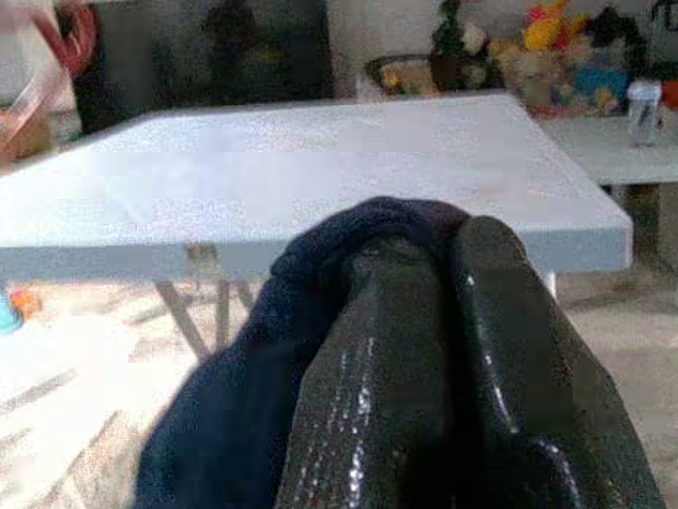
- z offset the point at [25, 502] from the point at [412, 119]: 34.9 centimetres
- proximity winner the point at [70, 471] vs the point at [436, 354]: the point at [436, 354]
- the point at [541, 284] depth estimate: 7.8 centimetres
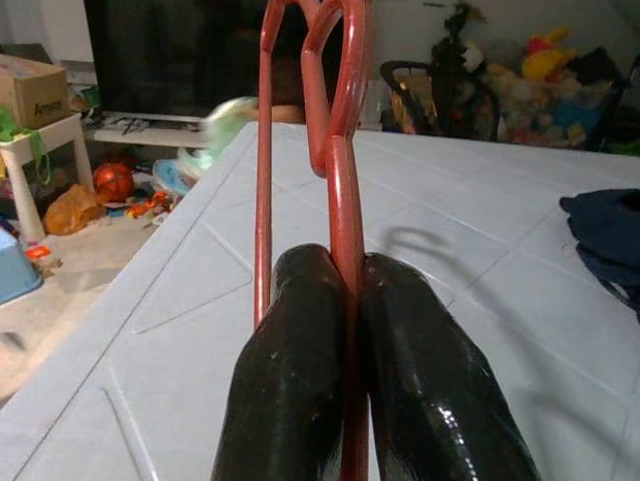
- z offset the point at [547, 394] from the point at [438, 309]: 17.0 centimetres
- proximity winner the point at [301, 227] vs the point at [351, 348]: the point at [351, 348]
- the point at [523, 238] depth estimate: 42.0 centimetres
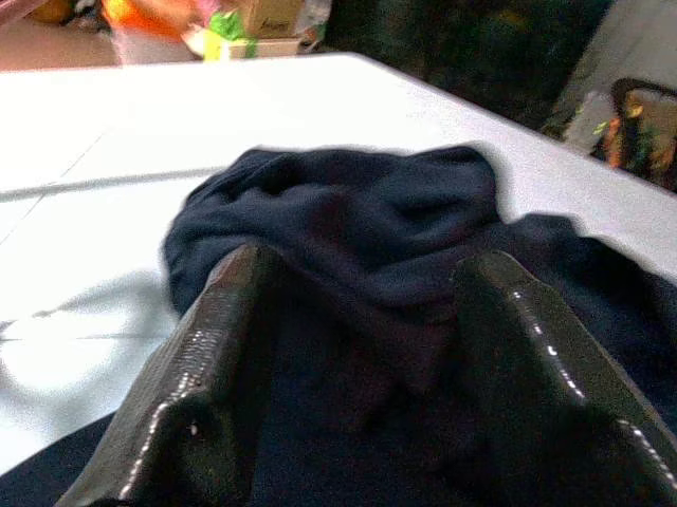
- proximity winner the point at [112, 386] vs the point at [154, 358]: the point at [154, 358]
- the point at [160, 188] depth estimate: 27.4 centimetres
